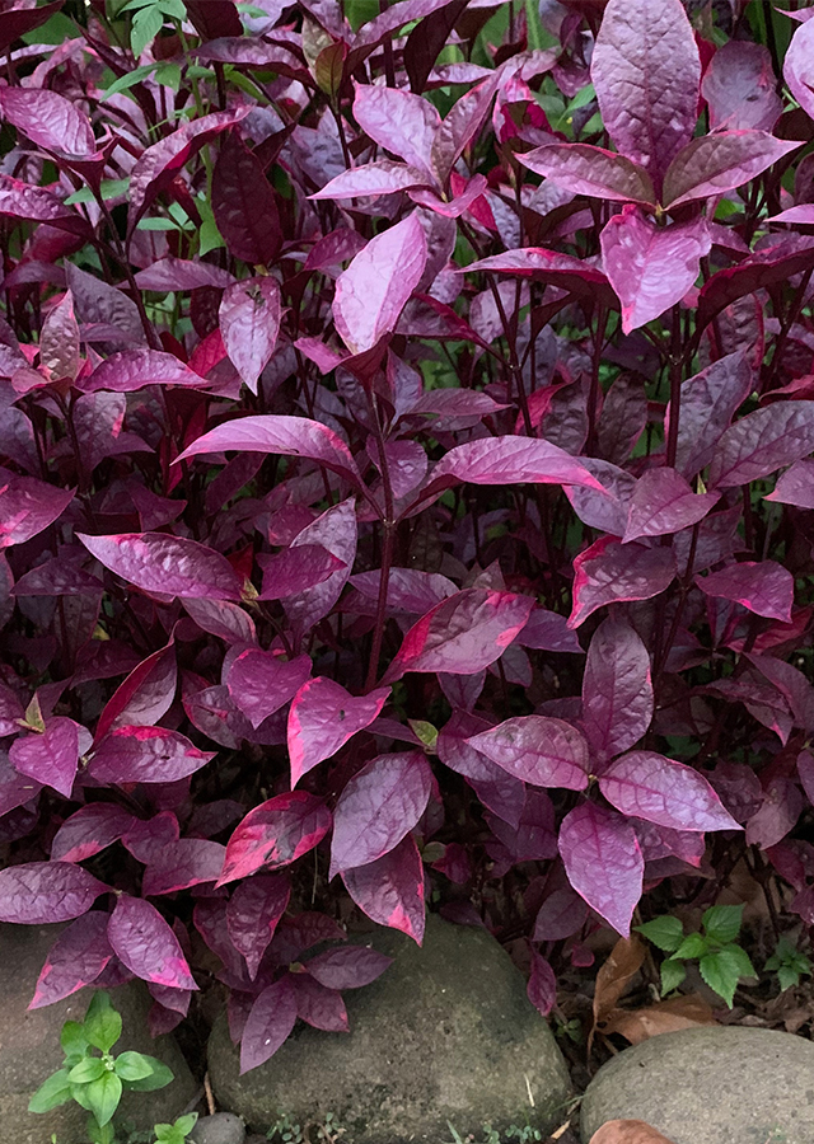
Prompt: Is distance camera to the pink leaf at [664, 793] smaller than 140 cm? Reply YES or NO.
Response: YES

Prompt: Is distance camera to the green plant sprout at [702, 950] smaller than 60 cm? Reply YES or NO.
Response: NO

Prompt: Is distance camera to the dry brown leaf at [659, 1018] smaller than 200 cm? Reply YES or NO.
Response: YES

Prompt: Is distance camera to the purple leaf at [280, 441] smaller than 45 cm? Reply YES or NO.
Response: NO

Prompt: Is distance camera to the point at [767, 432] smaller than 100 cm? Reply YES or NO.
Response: YES

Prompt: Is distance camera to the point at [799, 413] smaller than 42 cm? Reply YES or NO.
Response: NO

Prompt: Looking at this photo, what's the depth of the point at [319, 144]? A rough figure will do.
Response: About 94 cm

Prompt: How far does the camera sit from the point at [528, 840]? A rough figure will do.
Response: About 92 cm

